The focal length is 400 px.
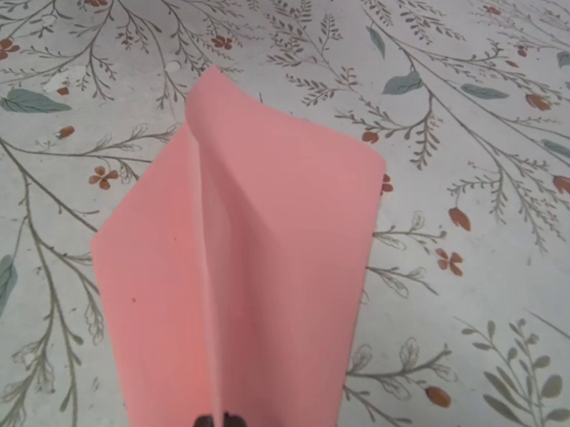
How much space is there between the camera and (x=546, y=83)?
0.976 feet

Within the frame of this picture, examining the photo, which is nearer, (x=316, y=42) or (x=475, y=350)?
(x=475, y=350)

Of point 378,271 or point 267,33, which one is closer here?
point 378,271

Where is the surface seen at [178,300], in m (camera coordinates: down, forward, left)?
(0.028, 0.132, 0.038)

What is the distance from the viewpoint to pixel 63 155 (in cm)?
15.8

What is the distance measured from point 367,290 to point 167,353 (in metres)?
0.078

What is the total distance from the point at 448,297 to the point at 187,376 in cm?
10.4

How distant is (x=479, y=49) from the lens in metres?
0.310

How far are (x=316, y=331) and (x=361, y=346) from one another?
16 mm

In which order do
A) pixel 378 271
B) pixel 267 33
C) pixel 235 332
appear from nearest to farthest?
pixel 235 332, pixel 378 271, pixel 267 33

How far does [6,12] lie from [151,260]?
191 mm

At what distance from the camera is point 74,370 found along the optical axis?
11.0 cm

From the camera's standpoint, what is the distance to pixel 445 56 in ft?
0.960

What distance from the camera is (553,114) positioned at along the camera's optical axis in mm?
271

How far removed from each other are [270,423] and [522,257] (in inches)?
5.16

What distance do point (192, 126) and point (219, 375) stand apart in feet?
0.371

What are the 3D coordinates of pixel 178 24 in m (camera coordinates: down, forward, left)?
(-0.114, 0.246, 0.070)

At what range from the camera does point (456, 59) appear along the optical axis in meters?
0.292

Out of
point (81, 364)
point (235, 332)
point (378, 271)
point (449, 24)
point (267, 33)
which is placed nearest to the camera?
point (81, 364)

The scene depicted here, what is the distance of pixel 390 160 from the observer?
0.208m

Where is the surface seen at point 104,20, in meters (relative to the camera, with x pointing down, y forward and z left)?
(-0.113, 0.230, 0.113)

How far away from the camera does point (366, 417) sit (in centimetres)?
12.7
